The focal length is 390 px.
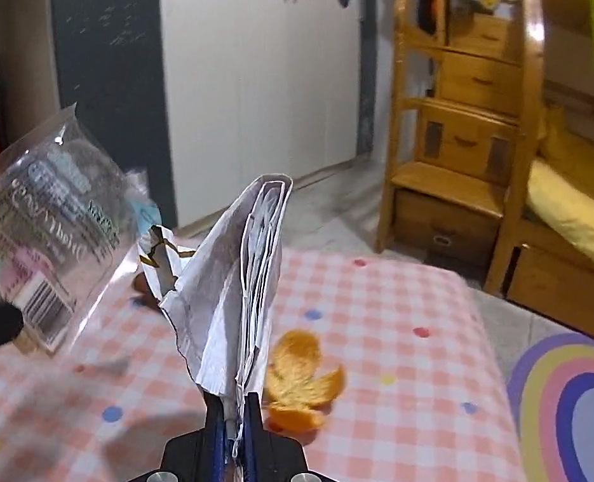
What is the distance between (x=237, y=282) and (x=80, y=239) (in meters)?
0.100

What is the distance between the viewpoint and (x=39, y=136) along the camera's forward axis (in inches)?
6.35

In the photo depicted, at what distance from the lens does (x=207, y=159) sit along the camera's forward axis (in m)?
1.446

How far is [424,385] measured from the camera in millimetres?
269

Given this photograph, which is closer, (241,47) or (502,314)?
(502,314)

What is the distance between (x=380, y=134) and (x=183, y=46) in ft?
5.895

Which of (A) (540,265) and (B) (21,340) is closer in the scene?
(B) (21,340)

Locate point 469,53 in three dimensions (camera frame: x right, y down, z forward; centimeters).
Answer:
(84.9, -92.3, 160.0)

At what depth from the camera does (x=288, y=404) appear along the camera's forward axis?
23.8 centimetres

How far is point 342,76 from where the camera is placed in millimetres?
2160

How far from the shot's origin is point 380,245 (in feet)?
4.775

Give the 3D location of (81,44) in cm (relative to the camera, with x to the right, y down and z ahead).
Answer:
(-55.8, -58.1, 87.2)

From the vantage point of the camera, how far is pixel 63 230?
16.6cm

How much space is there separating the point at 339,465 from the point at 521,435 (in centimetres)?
74.5

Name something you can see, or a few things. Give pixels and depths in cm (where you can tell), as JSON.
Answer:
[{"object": "silver packet", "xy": [233, 284], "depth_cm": 13.0}, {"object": "clear wrapper", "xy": [37, 240]}]

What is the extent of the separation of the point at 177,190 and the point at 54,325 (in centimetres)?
126.2

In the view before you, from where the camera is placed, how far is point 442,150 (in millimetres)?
1502

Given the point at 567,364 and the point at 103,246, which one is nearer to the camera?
the point at 103,246
